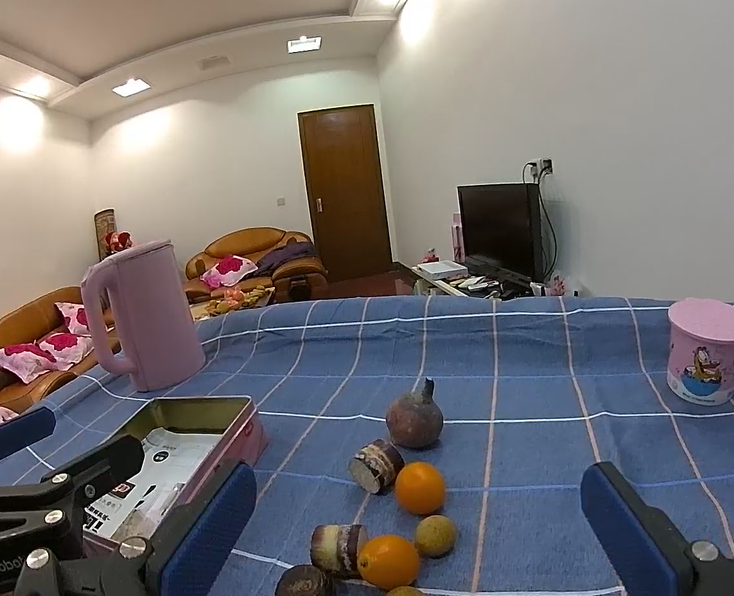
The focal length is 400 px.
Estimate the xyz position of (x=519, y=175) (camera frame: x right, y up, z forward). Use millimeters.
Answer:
(752, 646, 1833)

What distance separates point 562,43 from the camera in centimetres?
122.6

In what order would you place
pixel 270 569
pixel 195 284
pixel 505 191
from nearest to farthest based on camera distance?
1. pixel 270 569
2. pixel 505 191
3. pixel 195 284

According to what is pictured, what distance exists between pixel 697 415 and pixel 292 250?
3.71 metres

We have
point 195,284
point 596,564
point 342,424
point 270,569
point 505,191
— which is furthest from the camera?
point 195,284

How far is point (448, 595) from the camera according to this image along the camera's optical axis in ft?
0.57

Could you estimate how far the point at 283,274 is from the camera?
348.1 cm

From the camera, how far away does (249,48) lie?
3.39 metres

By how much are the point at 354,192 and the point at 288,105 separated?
1345 millimetres

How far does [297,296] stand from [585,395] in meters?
3.28

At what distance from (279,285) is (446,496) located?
326.1 centimetres

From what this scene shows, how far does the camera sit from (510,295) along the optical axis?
170.2 centimetres

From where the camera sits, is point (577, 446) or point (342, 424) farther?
point (342, 424)

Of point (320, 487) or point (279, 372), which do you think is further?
point (279, 372)

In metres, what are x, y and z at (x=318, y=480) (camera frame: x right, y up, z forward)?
(-0.043, -0.146, 0.296)

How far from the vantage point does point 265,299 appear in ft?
8.25

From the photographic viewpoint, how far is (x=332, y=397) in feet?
1.43

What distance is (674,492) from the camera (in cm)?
19.2

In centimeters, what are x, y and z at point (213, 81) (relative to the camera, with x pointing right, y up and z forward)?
(-186.7, 258.8, 391.9)

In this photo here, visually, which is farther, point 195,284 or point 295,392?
point 195,284

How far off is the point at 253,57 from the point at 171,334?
167.68 inches

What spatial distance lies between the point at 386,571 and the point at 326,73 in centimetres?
491.6

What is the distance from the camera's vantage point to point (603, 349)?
1.305 ft
